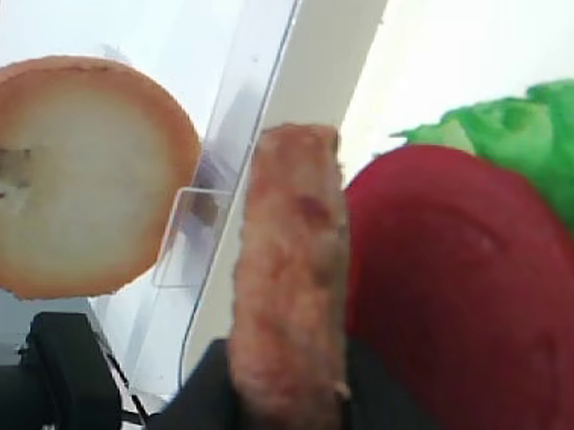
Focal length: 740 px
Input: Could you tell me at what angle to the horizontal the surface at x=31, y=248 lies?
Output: Approx. 89 degrees.
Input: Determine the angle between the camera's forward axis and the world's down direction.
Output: Approx. 56 degrees.
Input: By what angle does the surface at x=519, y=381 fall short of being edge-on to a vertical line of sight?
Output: Approx. 86 degrees.
